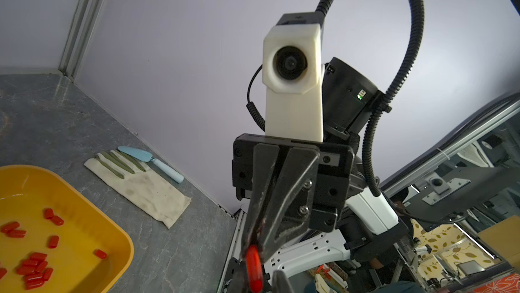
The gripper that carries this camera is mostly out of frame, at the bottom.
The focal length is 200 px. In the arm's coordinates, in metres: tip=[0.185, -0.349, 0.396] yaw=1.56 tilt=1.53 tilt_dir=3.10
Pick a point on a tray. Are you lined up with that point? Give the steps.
Tray: at (74, 281)
Where the gripper would land, going straight down: below the image
Error right in the image ≈ -0.092 m
Error up in the image ≈ 0.145 m
Image right, in the arm's axes = (cos(yaw), sin(yaw)) = (cos(1.56), sin(1.56)) = (0.011, 1.000)
Image up, in the arm's axes = (-sin(yaw), cos(yaw)) = (-1.000, 0.011)
Move = error right × image right + error up × image up = -0.092 × (0.011, 1.000) + 0.145 × (-1.000, 0.011) = (-0.146, -0.090) m
Goal = tip + move = (0.185, -0.349) + (-0.146, -0.090) = (0.039, -0.439) m
Distance to move = √((-0.146)² + (-0.090)²) = 0.172 m
Lined up (within 0.02 m)? 0.172 ≥ 0.02, so no
